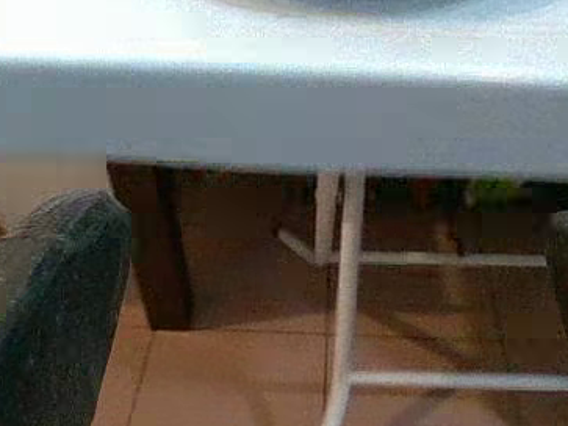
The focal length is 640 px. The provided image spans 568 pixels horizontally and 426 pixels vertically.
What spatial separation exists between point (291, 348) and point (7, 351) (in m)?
0.956

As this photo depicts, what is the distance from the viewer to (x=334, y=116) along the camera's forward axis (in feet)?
0.722

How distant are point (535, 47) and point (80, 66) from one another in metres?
0.160

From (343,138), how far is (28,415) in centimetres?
17.1

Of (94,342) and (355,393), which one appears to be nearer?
(94,342)

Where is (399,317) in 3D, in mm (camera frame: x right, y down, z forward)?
(190, 170, 1031)

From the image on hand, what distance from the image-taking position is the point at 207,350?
1.006 meters

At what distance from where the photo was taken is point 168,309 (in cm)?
101.5

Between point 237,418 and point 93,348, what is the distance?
877 mm

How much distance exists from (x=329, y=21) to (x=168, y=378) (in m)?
0.819

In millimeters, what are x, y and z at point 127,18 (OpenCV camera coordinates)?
(-62, -77, 253)

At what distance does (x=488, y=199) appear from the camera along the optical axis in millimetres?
1146

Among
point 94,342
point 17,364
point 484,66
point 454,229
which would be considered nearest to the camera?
point 17,364

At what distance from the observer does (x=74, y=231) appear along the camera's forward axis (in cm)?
8.1

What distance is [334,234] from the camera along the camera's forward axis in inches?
36.41

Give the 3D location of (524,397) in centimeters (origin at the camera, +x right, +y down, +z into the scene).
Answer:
(35.1, 26.8, 91.1)

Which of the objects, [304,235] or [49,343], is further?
[304,235]

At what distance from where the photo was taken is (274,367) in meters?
0.975

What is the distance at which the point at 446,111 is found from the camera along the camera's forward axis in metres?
0.215

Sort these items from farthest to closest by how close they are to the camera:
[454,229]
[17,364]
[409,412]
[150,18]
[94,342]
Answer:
[454,229], [409,412], [150,18], [94,342], [17,364]

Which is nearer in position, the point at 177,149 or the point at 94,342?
the point at 94,342

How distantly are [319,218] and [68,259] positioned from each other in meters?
0.733

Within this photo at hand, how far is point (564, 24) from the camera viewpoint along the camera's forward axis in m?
0.237
